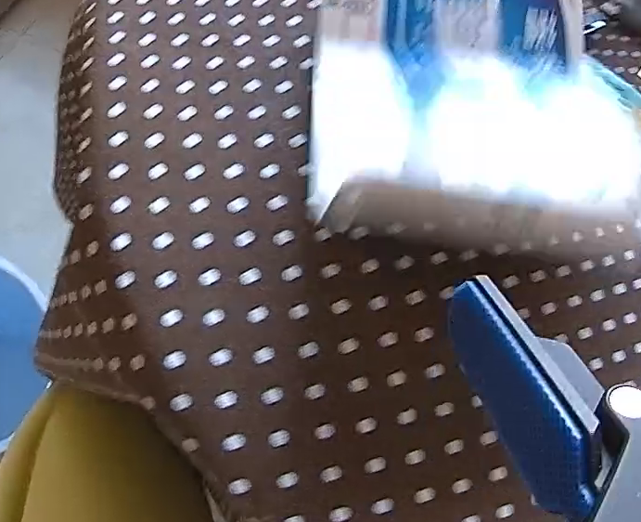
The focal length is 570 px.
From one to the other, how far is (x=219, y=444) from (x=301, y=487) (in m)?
0.023

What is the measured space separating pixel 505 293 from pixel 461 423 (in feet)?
0.146

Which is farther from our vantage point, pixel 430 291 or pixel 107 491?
pixel 107 491

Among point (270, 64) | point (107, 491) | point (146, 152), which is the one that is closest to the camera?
point (146, 152)

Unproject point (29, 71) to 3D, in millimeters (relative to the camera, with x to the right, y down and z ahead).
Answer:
(-552, -345, 944)

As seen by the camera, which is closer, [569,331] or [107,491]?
[569,331]

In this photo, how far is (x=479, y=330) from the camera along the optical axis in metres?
0.106

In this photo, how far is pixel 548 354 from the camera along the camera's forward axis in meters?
0.091

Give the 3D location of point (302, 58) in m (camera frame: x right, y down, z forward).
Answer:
(-0.005, -0.073, 0.198)

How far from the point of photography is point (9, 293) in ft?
1.934

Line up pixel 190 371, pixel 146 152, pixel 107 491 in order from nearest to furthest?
pixel 190 371 < pixel 146 152 < pixel 107 491

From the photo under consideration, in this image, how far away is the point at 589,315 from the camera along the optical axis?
0.180m

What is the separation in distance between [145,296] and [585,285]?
0.143 m

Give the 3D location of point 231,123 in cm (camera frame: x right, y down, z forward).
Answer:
(-2.8, -4.4, 17.9)

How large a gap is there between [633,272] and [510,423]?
130 mm

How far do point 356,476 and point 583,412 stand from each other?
0.254 ft

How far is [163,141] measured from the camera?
0.170 meters

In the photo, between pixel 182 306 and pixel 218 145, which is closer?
pixel 182 306

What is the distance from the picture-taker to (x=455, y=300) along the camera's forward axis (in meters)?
0.116

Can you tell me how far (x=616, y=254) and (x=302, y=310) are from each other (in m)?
0.118

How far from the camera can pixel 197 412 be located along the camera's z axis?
5.51 inches

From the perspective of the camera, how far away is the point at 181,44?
190 millimetres

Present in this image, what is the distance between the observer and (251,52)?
194mm
